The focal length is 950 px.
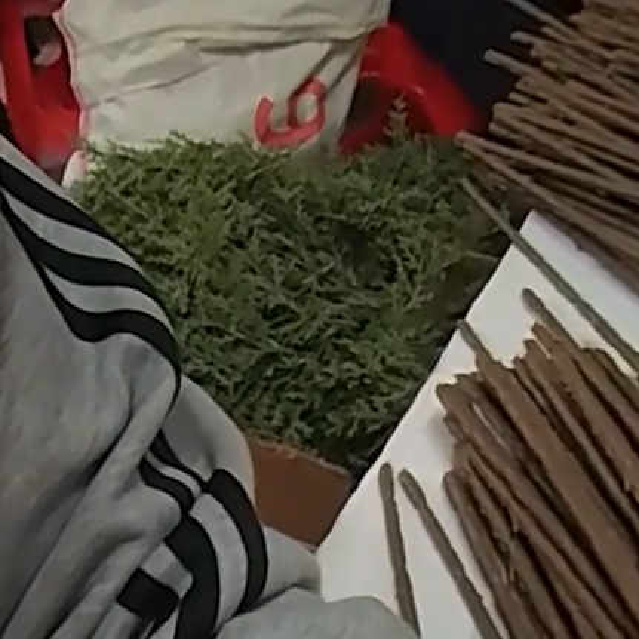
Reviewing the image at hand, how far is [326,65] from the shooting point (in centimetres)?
119.6

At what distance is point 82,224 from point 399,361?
16.76 inches

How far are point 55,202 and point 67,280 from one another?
2.8 centimetres

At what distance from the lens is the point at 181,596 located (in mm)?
271

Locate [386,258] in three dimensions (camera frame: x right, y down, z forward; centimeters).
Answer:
(6.0, -5.5, 85.0)

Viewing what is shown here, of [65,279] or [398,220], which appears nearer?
[65,279]

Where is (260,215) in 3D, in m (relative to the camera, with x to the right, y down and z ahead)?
(-0.051, -0.090, 0.814)

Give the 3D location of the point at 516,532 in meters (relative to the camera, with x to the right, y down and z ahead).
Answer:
(0.074, 0.080, 0.353)

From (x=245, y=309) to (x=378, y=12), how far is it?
23.84 inches

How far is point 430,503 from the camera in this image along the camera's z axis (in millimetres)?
392

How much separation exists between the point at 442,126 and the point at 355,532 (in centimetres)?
110.1

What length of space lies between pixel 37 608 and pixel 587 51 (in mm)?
504

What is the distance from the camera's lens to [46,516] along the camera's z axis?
0.27 m

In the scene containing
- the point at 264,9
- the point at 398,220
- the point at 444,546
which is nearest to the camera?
the point at 444,546

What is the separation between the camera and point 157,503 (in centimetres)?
28.3

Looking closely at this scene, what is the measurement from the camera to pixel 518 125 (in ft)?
1.90

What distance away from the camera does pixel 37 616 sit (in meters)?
0.27

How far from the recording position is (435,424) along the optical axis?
418 millimetres

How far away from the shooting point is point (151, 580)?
0.27 m

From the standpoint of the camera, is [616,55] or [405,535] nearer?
[405,535]

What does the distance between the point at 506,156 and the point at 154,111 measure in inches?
27.87

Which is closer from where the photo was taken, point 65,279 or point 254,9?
point 65,279

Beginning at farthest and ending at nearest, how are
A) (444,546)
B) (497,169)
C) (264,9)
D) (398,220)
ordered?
(264,9)
(398,220)
(497,169)
(444,546)
